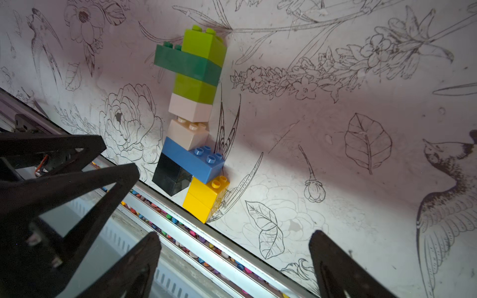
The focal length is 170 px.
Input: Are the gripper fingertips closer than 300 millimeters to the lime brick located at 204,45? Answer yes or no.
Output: Yes.
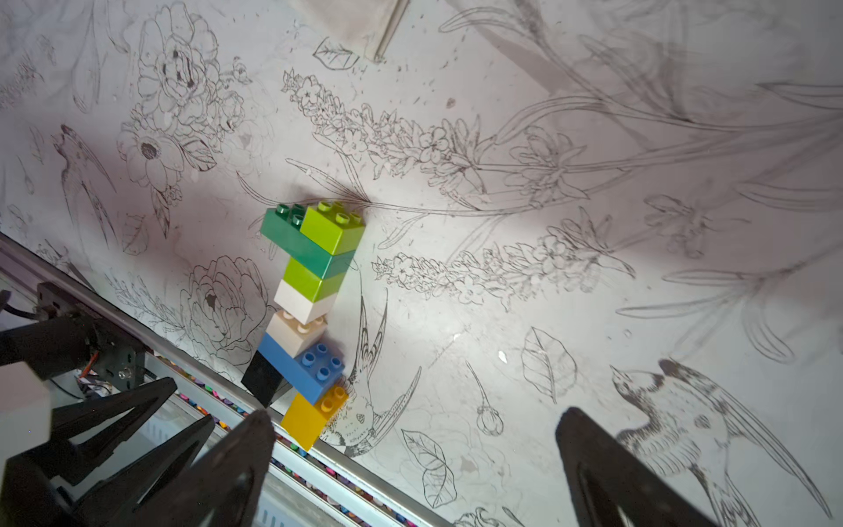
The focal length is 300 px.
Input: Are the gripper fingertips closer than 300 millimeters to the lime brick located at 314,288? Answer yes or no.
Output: Yes.
